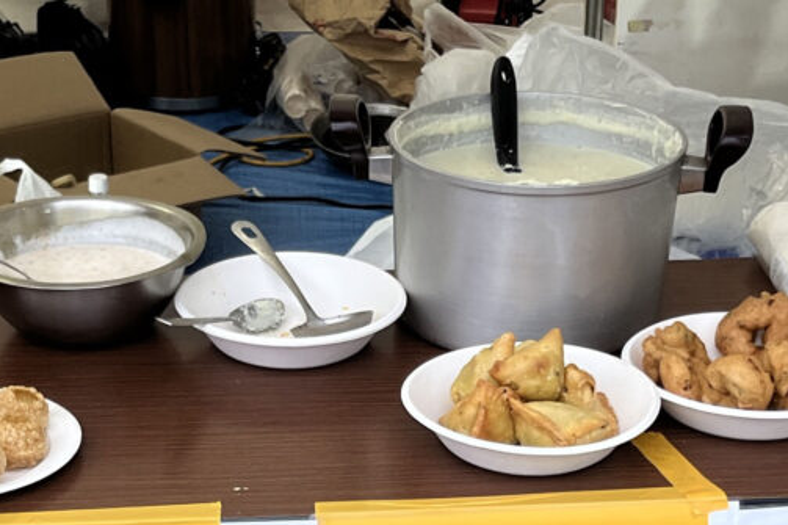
From the camera, how far is the white ceramic bowl at [752, 420]?
A) 1.56 m B) 0.86 m C) 2.80 m

A

How far do you reckon the white ceramic bowl at [752, 420] is from the large aluminum stock pot at [542, 217]?
A) 0.41 m B) 0.22 m

B

the depth at the large aluminum stock pot?
A) 4.15 m B) 1.57 m C) 2.56 m D) 0.97 m

B

